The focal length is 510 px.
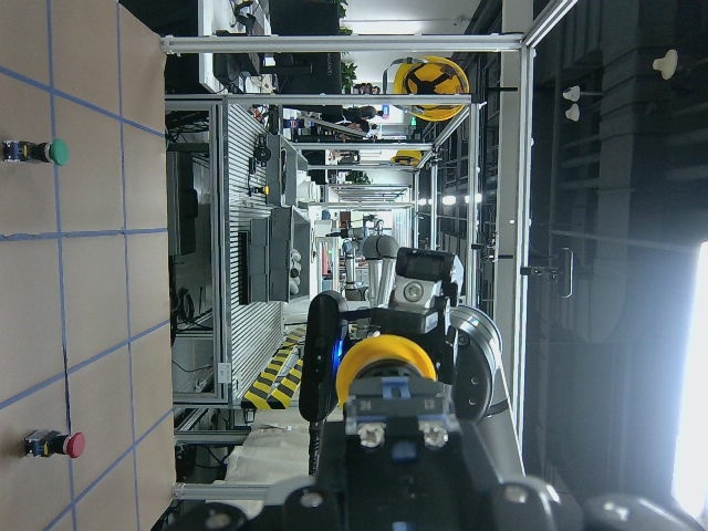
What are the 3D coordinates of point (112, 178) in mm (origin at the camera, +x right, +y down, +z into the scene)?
(-501, -182, 1051)

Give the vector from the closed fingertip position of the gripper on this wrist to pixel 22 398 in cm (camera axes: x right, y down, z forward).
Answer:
(-52.3, 14.3, 62.1)

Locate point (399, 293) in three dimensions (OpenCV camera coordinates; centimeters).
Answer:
(1.8, 1.1, 22.1)

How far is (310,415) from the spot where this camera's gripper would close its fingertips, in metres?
0.20

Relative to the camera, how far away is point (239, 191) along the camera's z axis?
208.1cm

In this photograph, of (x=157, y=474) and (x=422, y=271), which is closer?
(x=422, y=271)

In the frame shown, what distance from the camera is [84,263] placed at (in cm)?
95.1

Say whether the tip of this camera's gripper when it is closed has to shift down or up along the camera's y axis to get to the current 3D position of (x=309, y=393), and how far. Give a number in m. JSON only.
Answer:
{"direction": "down", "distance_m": 0.027}

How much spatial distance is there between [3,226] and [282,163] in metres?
1.92

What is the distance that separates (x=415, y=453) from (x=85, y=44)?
1069 millimetres

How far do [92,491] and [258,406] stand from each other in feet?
4.01

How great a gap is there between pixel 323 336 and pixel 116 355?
2.916ft

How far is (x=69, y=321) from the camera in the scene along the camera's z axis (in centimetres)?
90.3

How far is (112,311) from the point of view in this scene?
1.06 meters

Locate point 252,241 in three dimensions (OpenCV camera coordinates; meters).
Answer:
(-0.446, -0.111, 2.195)

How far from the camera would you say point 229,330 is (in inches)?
77.46

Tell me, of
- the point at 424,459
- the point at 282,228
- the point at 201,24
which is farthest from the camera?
the point at 282,228

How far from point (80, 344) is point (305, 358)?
76.4 centimetres

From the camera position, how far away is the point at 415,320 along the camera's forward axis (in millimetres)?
200

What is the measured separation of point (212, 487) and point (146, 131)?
94.7 centimetres

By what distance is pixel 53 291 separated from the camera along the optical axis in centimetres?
85.9

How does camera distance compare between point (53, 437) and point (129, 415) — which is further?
point (129, 415)

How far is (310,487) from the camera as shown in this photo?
0.378ft

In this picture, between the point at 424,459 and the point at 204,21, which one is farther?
the point at 204,21

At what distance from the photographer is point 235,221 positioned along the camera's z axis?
200.8cm

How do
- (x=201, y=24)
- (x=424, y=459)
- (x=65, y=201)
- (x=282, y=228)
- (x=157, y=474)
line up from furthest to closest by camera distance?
1. (x=282, y=228)
2. (x=201, y=24)
3. (x=157, y=474)
4. (x=65, y=201)
5. (x=424, y=459)

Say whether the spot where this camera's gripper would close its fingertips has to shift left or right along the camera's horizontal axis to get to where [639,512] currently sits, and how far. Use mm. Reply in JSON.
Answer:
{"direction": "right", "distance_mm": 45}
